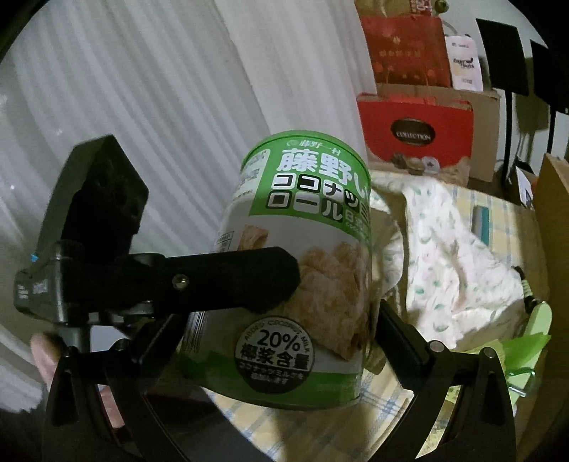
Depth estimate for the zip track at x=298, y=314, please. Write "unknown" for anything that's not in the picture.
unknown
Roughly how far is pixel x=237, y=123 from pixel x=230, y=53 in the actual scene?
about 128 mm
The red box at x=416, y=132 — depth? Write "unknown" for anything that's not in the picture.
about 420 mm
